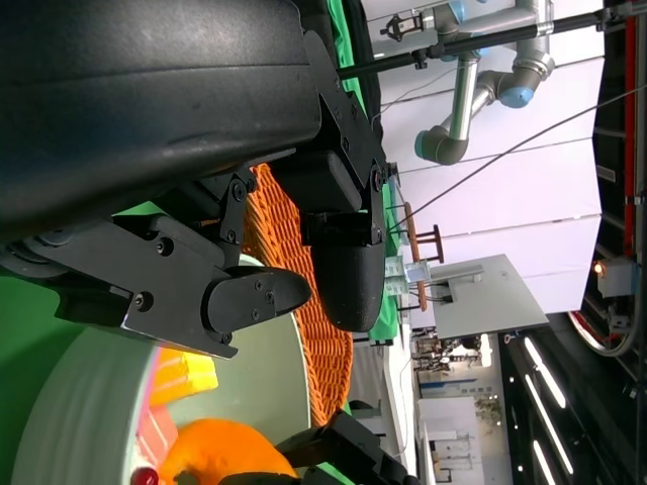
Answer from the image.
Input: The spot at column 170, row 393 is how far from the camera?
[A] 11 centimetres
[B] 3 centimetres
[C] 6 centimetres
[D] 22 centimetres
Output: [D]
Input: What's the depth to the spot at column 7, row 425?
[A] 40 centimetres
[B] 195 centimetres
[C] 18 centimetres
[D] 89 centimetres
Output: [C]
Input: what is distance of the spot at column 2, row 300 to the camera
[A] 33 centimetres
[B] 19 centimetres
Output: [B]
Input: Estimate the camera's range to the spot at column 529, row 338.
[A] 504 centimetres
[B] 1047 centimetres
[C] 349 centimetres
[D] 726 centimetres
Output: [A]
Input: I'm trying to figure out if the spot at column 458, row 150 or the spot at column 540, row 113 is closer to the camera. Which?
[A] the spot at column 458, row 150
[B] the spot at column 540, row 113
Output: [A]
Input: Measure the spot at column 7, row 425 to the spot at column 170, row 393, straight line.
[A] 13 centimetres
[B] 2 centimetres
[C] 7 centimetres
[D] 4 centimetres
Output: [C]
